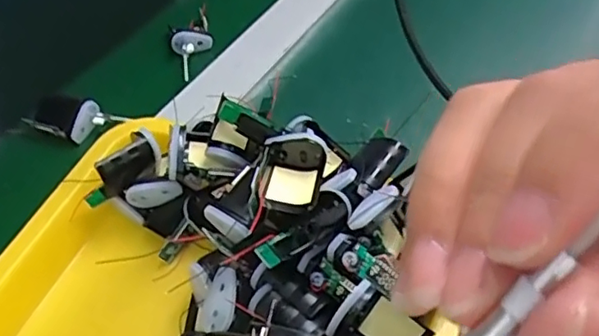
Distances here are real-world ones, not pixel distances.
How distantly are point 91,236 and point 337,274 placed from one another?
172mm

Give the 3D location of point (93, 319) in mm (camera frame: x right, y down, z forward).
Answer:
(-125, 92, 359)

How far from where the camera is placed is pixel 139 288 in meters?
0.37

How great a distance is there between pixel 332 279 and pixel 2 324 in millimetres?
202

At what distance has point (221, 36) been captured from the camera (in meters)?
2.40

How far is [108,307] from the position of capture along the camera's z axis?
0.36m

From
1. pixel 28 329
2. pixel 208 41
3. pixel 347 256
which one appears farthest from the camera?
pixel 208 41

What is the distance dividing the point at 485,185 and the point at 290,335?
194 millimetres

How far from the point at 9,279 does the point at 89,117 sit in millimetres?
151

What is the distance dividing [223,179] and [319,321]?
0.10m

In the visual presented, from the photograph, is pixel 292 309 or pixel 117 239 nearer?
pixel 292 309

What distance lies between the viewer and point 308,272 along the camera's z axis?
302mm

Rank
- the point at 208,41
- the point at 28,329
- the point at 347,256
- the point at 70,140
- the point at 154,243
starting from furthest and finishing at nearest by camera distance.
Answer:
the point at 208,41 > the point at 70,140 > the point at 154,243 > the point at 28,329 > the point at 347,256

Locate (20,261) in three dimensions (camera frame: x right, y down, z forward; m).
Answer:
(-0.173, 0.058, 0.365)

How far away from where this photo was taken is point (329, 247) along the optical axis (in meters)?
0.30

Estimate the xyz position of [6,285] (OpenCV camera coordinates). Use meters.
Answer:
(-0.179, 0.072, 0.359)

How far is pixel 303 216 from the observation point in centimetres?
31.2

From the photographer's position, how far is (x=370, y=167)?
0.34m

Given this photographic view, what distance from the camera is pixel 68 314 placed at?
35.8 centimetres

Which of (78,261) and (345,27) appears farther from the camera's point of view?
(345,27)

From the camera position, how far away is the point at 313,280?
0.990ft

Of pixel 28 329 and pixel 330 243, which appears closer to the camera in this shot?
pixel 330 243

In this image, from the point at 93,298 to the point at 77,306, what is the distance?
0.01 m
